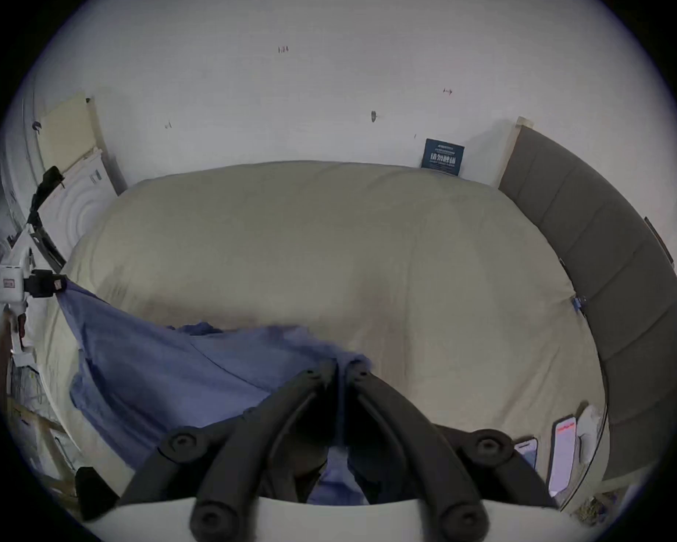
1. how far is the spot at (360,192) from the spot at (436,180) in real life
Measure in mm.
314 millimetres
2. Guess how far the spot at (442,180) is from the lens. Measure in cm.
66.0 centimetres
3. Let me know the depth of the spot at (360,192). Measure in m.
0.565 metres
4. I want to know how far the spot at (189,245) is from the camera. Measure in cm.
42.5 centimetres
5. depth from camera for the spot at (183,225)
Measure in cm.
48.5 centimetres
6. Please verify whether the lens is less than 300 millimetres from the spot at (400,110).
no
